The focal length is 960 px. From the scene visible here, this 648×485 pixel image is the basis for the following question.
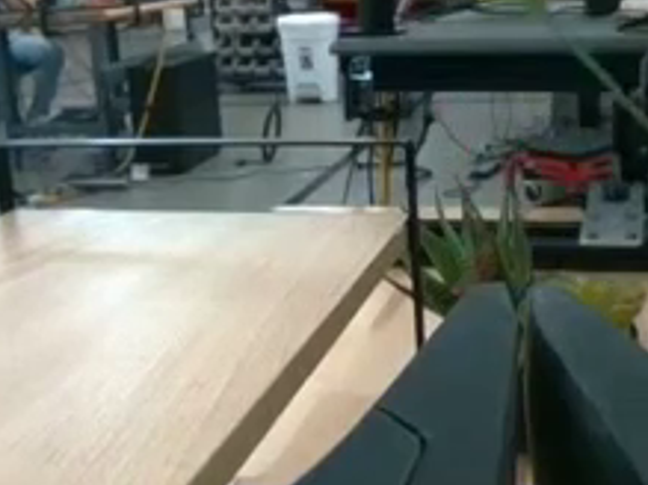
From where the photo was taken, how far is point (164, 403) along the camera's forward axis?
27.2 centimetres

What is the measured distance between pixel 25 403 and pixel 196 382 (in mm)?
46

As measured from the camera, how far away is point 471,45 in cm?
111.9

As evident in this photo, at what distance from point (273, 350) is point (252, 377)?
0.74 inches

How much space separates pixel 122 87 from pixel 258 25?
698 millimetres

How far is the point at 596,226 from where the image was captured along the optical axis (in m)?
0.801

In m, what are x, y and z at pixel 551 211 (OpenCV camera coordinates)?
(0.213, -0.029, 0.876)

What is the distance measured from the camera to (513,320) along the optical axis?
9.4cm

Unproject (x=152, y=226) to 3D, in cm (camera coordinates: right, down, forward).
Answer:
(-7.5, -0.8, 44.2)

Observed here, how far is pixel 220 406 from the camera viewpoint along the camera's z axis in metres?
0.269

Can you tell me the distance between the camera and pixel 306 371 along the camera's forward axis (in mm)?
306

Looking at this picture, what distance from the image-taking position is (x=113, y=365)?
29.9cm

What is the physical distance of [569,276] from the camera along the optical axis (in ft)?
2.412

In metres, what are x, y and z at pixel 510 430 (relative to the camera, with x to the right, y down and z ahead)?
(0.014, 0.014, 0.072)

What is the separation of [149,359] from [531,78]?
0.873 metres

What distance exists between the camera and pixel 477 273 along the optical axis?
0.532 metres
